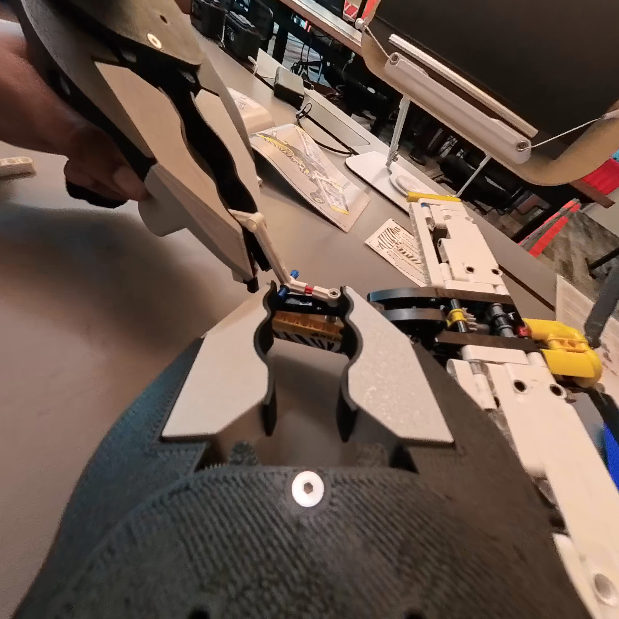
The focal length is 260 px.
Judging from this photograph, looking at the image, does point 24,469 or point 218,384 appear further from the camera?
point 24,469

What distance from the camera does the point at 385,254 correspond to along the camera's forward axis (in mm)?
321

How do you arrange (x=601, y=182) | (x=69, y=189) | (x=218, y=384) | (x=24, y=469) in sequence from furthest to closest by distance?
(x=601, y=182), (x=69, y=189), (x=24, y=469), (x=218, y=384)

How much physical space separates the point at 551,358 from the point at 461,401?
118 mm

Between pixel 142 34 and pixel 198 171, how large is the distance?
0.062 meters

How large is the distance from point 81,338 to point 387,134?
3.609m

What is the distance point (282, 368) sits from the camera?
0.602 ft

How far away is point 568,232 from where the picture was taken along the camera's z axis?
3.847m

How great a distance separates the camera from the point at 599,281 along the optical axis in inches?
121.09

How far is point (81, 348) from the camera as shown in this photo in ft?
0.477

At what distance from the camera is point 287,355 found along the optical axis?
0.626ft

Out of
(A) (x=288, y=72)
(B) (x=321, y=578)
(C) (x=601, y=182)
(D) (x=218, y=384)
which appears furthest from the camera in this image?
(C) (x=601, y=182)

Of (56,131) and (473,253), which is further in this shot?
(473,253)

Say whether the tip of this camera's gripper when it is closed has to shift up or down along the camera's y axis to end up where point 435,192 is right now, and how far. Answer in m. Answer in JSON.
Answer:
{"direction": "up", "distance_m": 0.222}

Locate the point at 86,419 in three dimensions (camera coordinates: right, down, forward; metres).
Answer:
(-0.111, 0.055, 0.129)

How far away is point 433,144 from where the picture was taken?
3173 mm

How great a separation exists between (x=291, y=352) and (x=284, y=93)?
0.549m

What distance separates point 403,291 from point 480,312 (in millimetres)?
50

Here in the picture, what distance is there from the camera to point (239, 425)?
0.066 metres

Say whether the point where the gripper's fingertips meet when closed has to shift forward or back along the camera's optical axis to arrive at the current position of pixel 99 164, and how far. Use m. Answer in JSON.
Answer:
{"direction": "back", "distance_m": 0.027}

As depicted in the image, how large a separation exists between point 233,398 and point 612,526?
5.07 inches

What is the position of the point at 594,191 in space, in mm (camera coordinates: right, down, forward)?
(1271, -523, 1156)

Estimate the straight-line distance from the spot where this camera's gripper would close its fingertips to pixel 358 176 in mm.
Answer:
361

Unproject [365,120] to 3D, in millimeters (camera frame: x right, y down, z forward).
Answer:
(607, -2037, 2803)

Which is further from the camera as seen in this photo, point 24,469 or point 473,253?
point 473,253

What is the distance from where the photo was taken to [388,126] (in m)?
2.993

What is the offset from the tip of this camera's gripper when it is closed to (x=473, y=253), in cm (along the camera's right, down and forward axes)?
(11.2, -2.4, 2.5)
